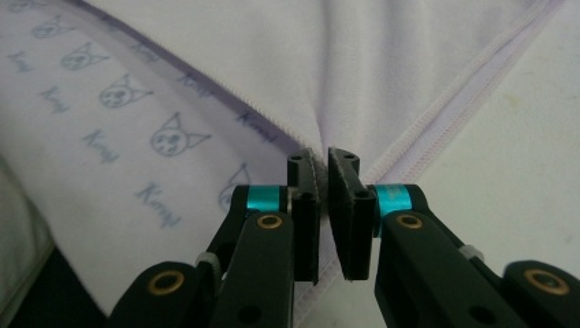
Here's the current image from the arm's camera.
**which is nearer, the point at <242, 56> or the point at <572, 198>**
point at <572, 198>

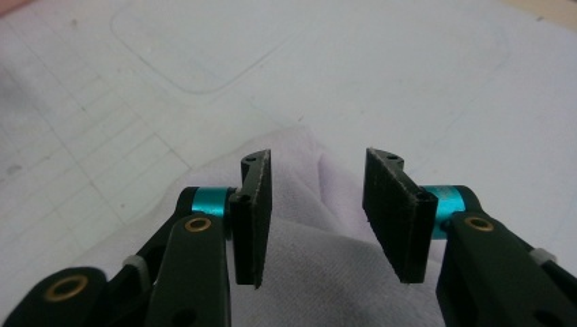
**which is nearer, the point at <436, 96> or the towel at <320, 273>**
towel at <320, 273>

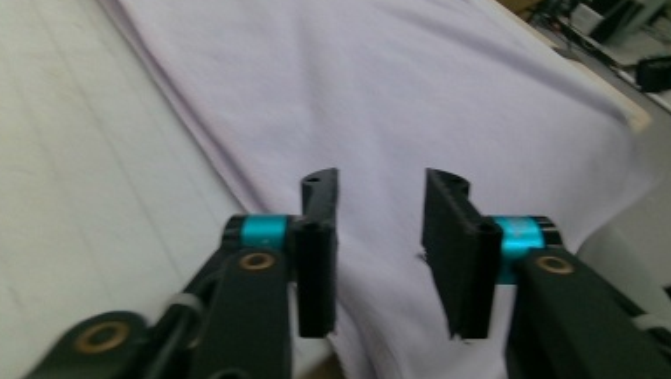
**which is nearer, the mat at <62, 149> or the point at <317, 116>**
mat at <62, 149>

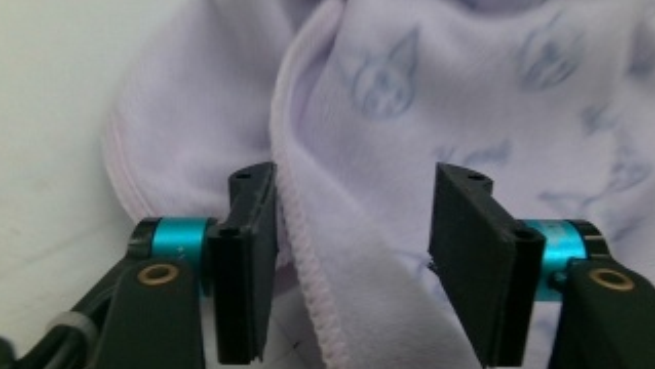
**which is nearer, the point at <68, 337> or the cloth at <493, 64>**
point at <68, 337>

